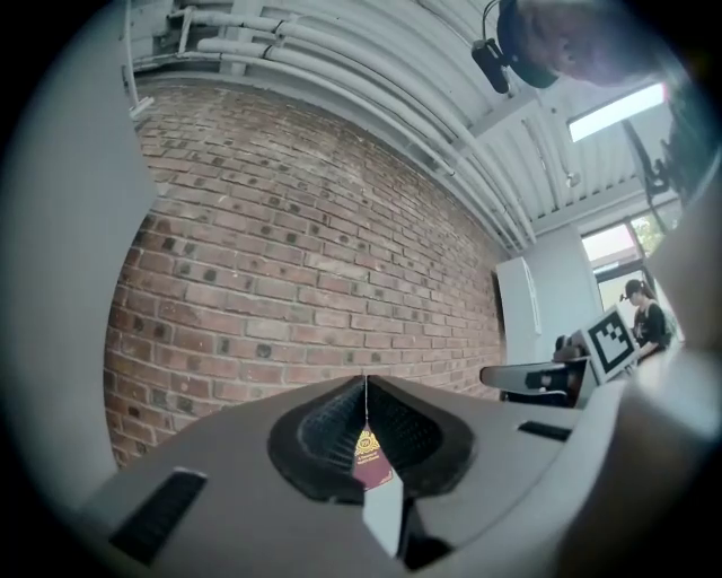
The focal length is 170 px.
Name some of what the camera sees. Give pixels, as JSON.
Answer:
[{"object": "burgundy book", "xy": [370, 455]}]

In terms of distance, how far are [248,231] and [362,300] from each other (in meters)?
0.440

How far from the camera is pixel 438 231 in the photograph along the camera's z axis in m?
1.007

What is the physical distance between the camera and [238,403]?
1.102 feet

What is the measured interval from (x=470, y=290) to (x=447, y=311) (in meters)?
0.378

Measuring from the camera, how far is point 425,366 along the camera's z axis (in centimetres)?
68.8

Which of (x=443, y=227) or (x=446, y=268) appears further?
(x=443, y=227)

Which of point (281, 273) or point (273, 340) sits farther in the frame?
point (281, 273)

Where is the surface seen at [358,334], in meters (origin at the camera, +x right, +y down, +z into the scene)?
(-0.016, 0.154, 0.564)

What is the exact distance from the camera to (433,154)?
1.011 m

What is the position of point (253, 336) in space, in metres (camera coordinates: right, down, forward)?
(-0.294, 0.128, 0.402)

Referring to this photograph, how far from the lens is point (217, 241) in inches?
15.60

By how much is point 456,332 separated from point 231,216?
112.8cm

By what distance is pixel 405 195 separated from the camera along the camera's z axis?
91.8 cm

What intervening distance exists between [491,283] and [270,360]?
67.31 inches

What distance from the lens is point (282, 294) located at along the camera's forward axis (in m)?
0.470

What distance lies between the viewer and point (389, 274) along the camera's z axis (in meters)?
0.699

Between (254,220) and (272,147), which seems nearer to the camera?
(254,220)
